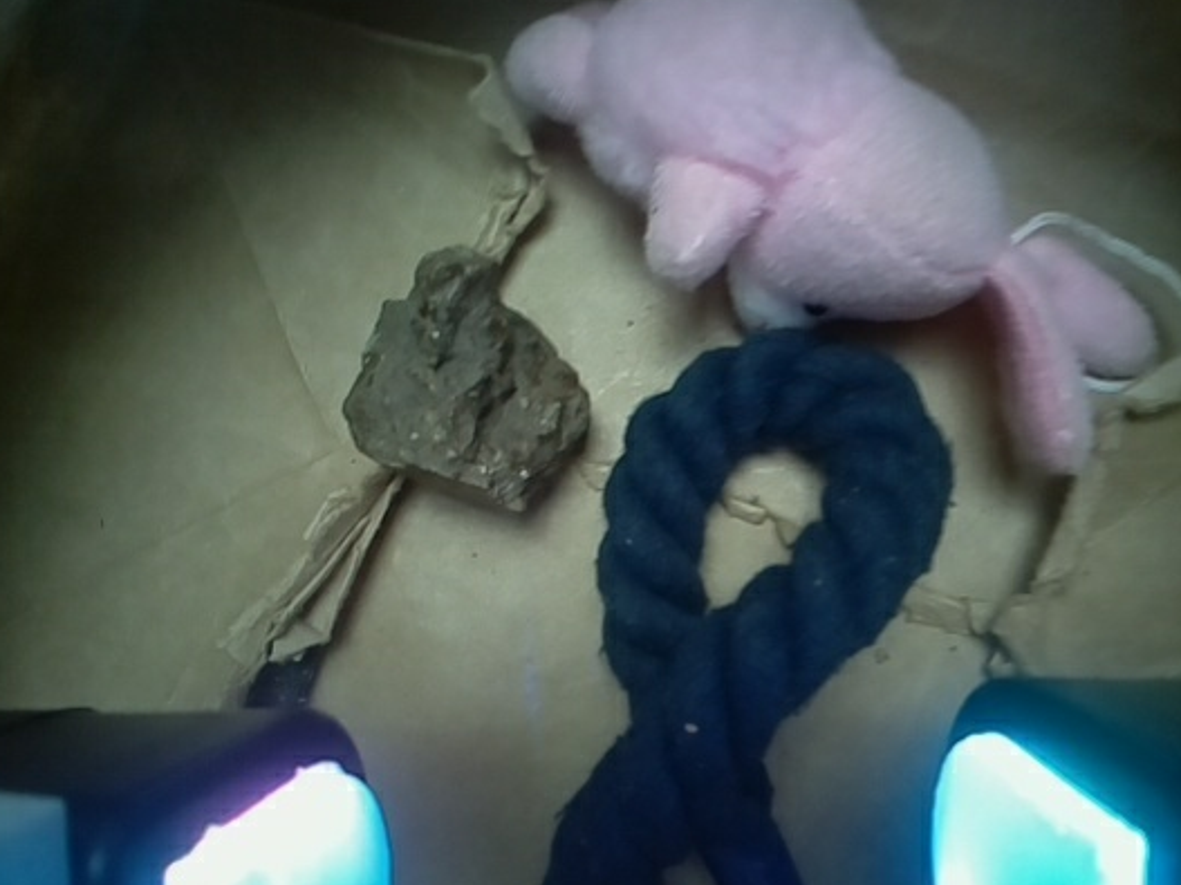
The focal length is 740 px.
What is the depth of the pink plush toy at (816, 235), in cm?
9.8
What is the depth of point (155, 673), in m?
0.121
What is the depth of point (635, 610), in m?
0.105
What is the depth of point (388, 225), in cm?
12.6
